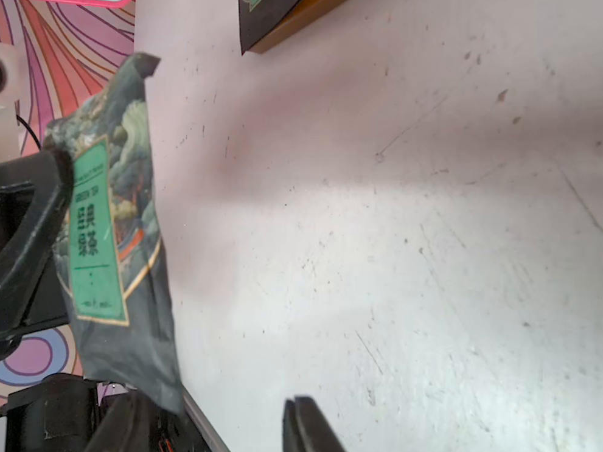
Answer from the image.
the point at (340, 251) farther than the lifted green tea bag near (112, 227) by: 10.4 centimeters
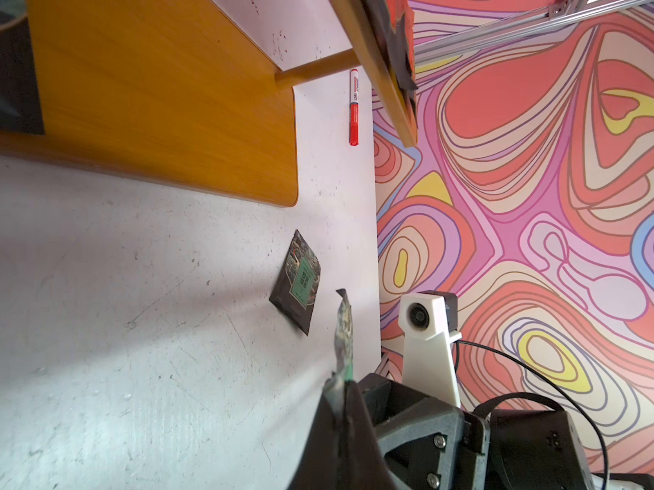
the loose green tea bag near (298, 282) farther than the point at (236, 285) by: 7.6 centimeters
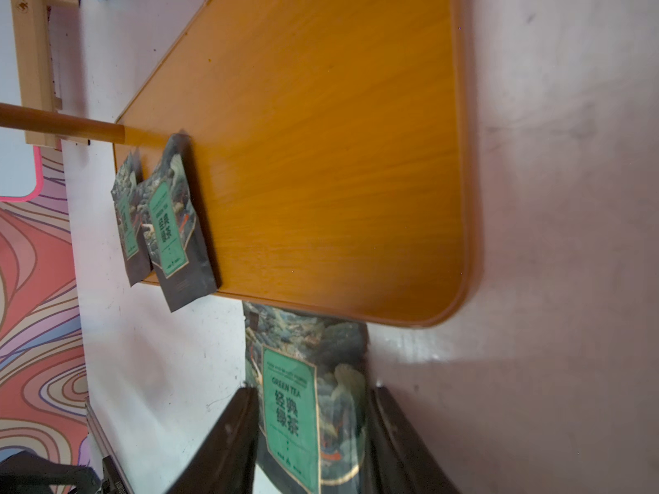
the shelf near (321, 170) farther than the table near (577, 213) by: 3.2 centimeters
